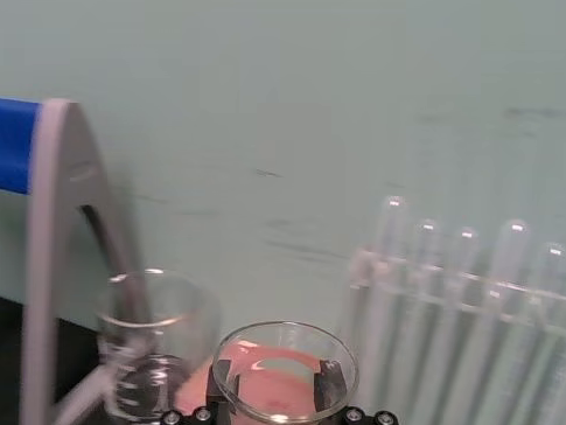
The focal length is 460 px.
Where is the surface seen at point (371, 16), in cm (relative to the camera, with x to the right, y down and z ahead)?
(5.9, -13.0, 31.5)

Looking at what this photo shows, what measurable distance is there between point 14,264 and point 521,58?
1.830 ft

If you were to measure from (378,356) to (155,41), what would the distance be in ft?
1.06

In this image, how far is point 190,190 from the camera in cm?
41.2

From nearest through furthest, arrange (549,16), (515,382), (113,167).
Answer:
(549,16) < (515,382) < (113,167)

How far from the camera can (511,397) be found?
357 millimetres

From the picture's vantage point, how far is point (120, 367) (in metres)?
0.36

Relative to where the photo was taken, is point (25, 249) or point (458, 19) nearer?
point (458, 19)

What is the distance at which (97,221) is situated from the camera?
37.9 cm

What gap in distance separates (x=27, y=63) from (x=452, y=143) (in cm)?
39.3

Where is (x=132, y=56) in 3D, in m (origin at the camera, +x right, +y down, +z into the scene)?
(-0.129, -0.134, 0.391)

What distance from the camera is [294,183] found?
37.3 centimetres

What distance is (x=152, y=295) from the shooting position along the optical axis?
42.2 centimetres

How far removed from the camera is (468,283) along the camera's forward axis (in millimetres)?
337

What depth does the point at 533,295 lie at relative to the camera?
0.31 metres

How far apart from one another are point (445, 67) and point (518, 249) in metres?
0.13

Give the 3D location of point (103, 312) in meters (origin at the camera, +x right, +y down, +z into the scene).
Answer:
(-0.151, 0.084, 0.373)

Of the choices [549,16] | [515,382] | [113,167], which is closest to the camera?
[549,16]

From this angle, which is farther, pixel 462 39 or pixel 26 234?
pixel 26 234

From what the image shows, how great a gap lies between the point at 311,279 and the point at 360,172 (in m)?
0.10

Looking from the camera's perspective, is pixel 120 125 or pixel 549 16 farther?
pixel 120 125

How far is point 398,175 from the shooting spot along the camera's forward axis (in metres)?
0.34

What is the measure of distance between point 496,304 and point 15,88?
0.48m
